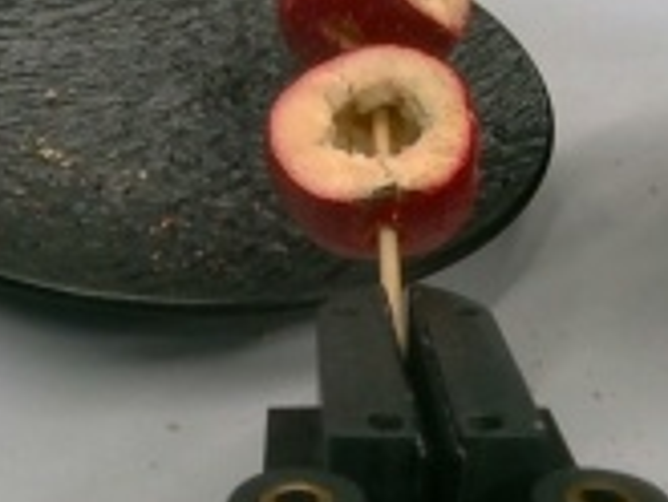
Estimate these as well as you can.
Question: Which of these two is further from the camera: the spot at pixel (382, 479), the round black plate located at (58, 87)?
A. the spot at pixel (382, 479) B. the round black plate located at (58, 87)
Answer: B

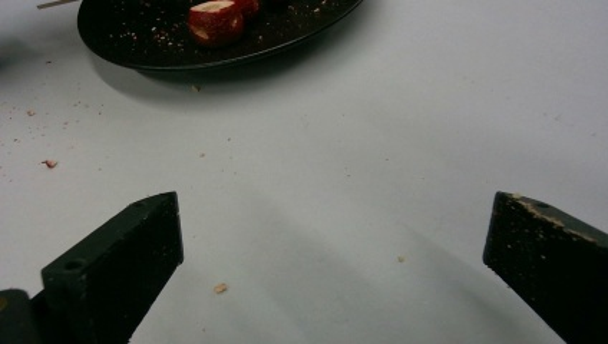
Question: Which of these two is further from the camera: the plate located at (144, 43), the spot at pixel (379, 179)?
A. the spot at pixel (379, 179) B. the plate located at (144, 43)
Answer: B

